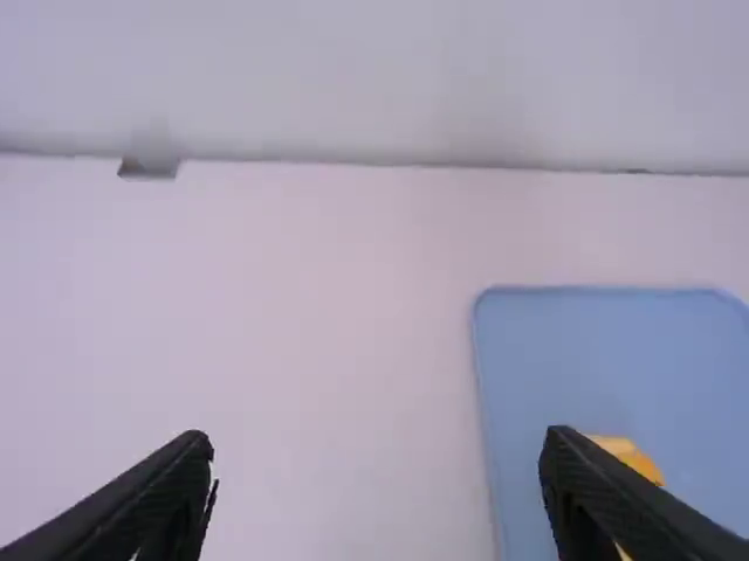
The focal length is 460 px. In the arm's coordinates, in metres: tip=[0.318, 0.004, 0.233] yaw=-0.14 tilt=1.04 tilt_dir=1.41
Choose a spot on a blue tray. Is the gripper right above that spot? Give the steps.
Blue tray: pixel (646, 367)
Where the gripper would land: (365, 550)
Error right in the image ≈ 0.250 m
Error up in the image ≈ 0.141 m
Image right, in the arm's axes = (cos(yaw), sin(yaw)) = (cos(-0.14), sin(-0.14)) = (0.990, -0.140)
Image up, in the arm's axes = (-sin(yaw), cos(yaw)) = (0.140, 0.990)
Move = error right × image right + error up × image up = 0.250 × (0.990, -0.140) + 0.141 × (0.140, 0.990) = (0.267, 0.105) m
New position = tip + move = (0.318, 0.004) + (0.267, 0.105) = (0.585, 0.109) m
Length of the move = √(0.267² + 0.105²) = 0.287 m
Lined up (within 0.02 m)? 0.287 ≥ 0.02, so no
